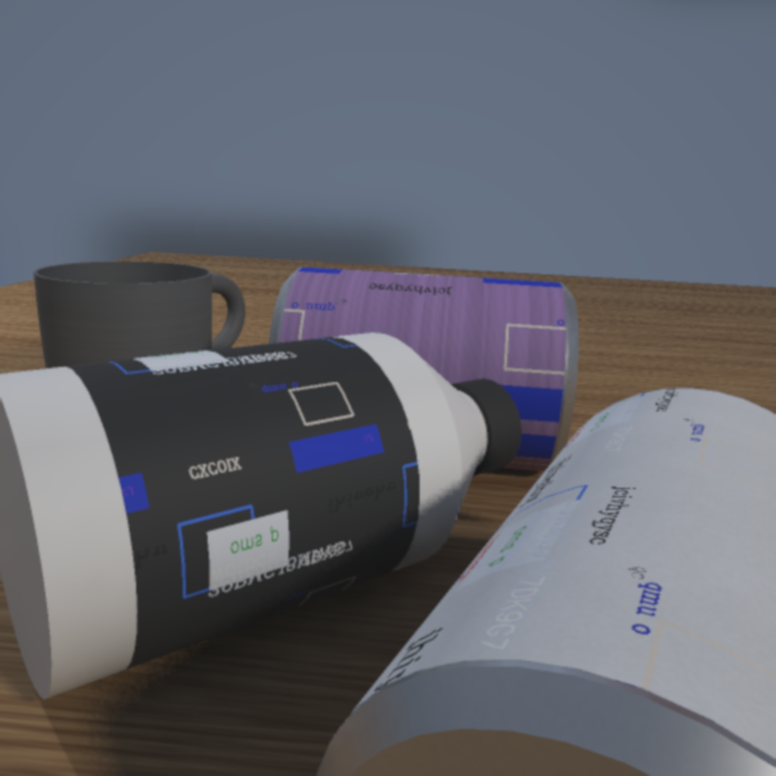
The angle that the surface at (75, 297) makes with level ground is 90 deg.
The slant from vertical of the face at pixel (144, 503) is 28 deg.
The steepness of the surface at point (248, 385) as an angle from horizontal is 27 deg.
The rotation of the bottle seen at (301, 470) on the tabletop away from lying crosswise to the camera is 37 deg.
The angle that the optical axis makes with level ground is 17 deg.
